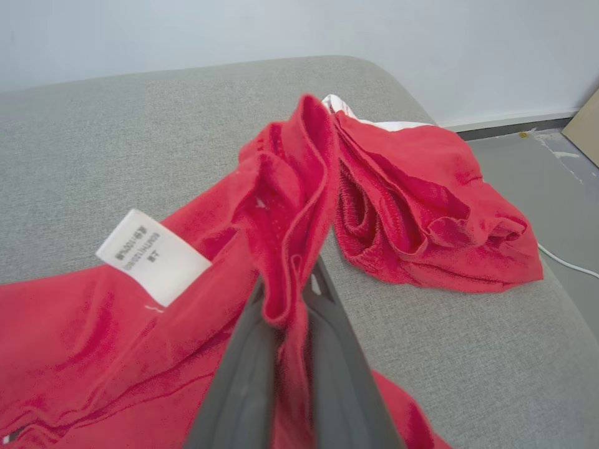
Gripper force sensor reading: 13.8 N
Is the red-and-white fabric garment seen at 60,349 out past 10 cm from the camera? Return JSON.
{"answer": true}
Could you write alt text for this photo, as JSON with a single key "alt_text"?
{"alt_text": "A dark gripper holding up a fold of red fabric with a white label, with another bundle of red cloth on a grey surface behind it."}
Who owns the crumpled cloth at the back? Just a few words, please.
Can't tell from the photo.
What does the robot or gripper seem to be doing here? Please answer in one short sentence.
It seems to be picking up or handling a piece of red fabric on a grey surface.
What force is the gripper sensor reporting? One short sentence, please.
The gripper force sensor is reporting 13.8 N.
